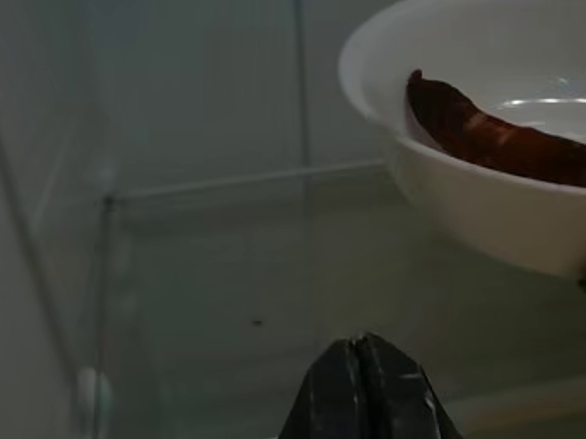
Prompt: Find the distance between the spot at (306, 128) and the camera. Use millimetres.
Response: 507 millimetres.

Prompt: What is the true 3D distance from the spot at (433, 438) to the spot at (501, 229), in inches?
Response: 4.5 inches.

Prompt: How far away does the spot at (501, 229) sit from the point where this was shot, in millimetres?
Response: 182 millimetres.

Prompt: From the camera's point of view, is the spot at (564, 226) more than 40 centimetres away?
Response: No.

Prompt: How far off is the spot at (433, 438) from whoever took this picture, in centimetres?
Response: 7.6 centimetres.

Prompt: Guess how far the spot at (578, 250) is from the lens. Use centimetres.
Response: 17.0 centimetres.

